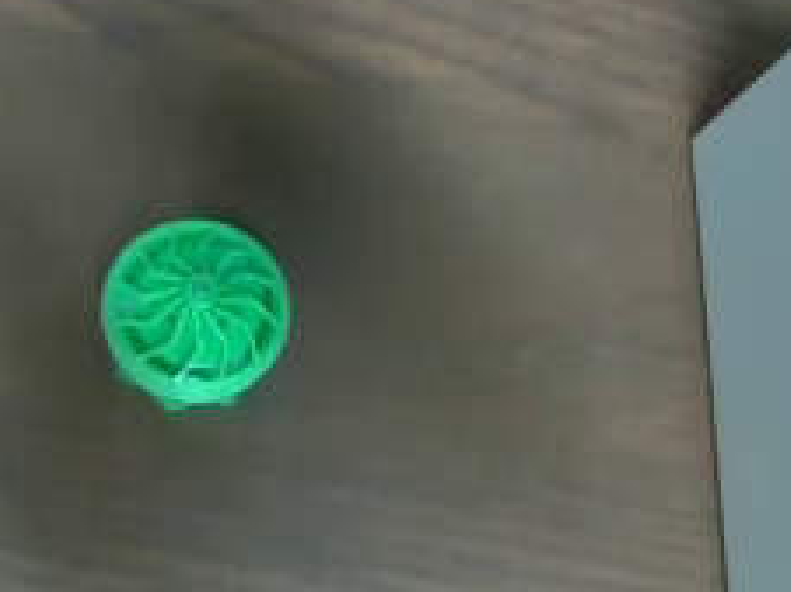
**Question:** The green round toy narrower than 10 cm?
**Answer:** Yes.

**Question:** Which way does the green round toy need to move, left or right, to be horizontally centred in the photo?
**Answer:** right

